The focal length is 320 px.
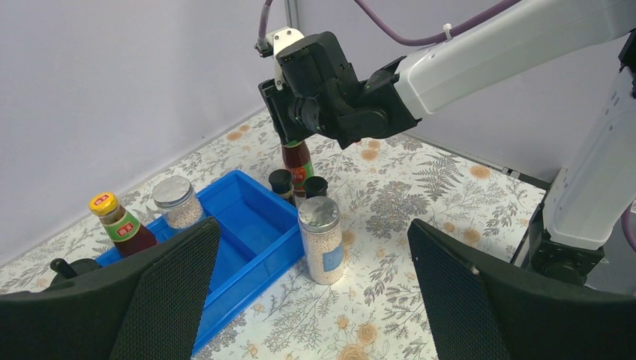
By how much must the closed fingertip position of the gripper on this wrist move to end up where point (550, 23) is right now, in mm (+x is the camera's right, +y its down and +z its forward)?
(181, -142, 97)

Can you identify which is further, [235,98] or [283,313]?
[235,98]

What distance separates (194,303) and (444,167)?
0.668 meters

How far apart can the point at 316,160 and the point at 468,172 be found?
33.2 cm

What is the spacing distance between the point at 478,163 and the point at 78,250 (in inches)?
33.34

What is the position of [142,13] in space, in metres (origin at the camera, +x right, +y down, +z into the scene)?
(-0.345, -0.331, 0.623)

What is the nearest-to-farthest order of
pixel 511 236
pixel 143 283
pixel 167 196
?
pixel 143 283 < pixel 167 196 < pixel 511 236

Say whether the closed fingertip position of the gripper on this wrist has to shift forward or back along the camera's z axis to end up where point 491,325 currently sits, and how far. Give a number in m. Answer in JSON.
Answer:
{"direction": "back", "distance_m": 0.069}

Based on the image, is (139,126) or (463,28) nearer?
(463,28)

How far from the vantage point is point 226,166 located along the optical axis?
76.3 centimetres

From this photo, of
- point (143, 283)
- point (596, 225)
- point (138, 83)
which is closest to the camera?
point (143, 283)

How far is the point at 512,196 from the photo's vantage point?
2.057 feet

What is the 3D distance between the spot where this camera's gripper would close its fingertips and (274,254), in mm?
368

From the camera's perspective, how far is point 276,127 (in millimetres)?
501

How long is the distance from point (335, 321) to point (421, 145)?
1.523 ft

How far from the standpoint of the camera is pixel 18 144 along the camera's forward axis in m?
0.560

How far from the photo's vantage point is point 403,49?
756 mm

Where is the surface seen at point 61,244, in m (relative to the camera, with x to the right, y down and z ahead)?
(-0.508, 0.119, 0.626)

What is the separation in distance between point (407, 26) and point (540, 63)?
20.07 inches

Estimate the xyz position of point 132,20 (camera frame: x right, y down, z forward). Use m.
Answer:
(-0.361, -0.314, 0.614)

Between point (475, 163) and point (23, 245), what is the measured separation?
944 mm

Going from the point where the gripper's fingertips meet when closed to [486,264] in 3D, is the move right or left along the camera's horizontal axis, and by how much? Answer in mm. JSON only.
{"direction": "right", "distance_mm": 50}

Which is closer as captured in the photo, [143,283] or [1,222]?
[143,283]

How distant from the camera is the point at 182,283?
0.355 ft

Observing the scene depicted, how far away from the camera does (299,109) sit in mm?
430

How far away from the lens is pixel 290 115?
1.513 ft

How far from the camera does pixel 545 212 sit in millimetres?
400
